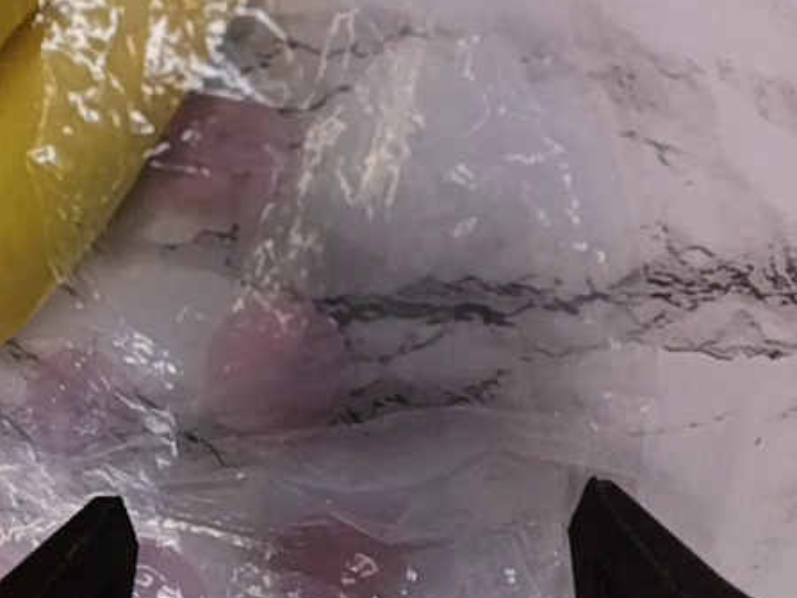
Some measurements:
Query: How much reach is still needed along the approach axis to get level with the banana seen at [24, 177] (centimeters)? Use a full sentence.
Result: Only counting the approach direction, the banana seen at [24, 177] is forward of the fingertip plane by 0.6 cm.
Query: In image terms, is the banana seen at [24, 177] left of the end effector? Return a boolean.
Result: True
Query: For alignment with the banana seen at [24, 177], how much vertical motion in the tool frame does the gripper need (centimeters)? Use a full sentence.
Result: The vertical component of the banana seen at [24, 177]'s offset from the gripper axis, in the wrist image, is 6.0 cm up.
